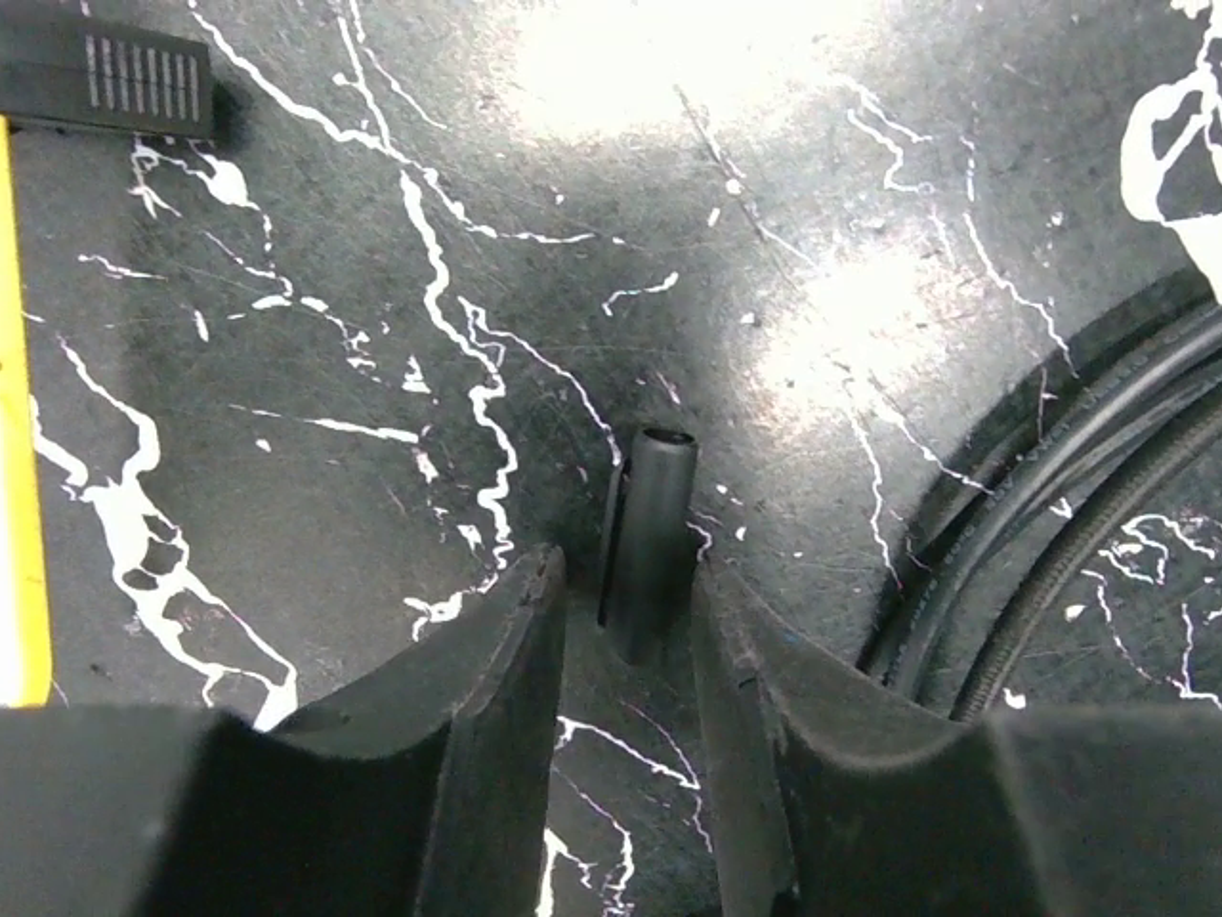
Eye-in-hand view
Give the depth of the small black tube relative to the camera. approximately 139 mm
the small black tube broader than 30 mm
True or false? false
